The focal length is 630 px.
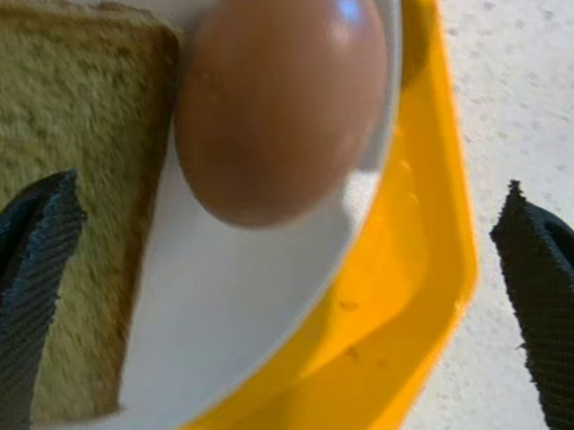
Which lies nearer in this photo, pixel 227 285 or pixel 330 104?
pixel 330 104

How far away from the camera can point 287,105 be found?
4.77 inches

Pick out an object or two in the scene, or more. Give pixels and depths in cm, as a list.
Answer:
- egg (281, 85): 12.0 cm

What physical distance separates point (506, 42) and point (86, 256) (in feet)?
0.505

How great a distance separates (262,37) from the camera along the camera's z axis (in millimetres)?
120

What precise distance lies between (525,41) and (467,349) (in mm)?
150

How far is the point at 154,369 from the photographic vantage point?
0.601 feet

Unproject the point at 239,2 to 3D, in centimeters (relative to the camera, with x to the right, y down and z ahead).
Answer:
(-0.9, -4.1, 12.4)

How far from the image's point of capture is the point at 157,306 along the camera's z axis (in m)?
0.175

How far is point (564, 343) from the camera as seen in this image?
0.333 ft

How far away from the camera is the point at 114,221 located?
5.35 inches

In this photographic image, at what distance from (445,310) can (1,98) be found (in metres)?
0.189

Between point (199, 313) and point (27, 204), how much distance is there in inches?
3.31

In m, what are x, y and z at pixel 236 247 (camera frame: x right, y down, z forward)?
(-0.014, 0.009, 0.176)

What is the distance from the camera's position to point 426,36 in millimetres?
171

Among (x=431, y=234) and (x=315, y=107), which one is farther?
(x=431, y=234)

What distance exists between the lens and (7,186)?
0.393 feet

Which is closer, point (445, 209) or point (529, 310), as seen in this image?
point (529, 310)
